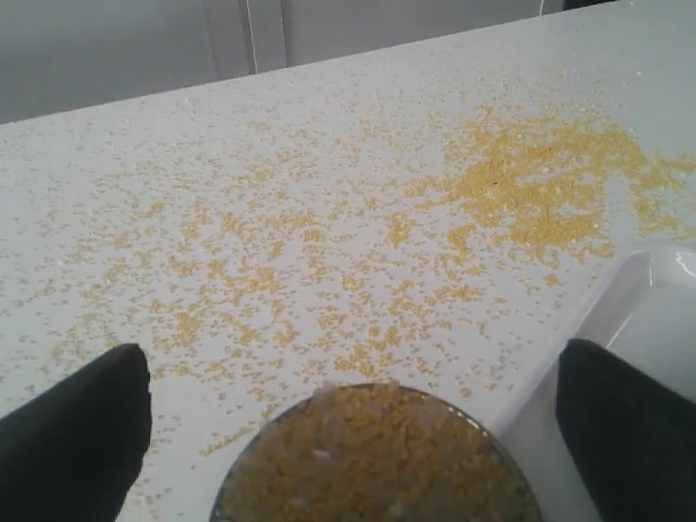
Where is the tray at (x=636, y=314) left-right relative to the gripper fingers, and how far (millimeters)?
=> 129 mm to the right.
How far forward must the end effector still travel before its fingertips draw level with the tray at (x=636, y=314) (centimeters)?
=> 11.6 cm.
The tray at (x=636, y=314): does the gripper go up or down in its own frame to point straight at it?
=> Down.
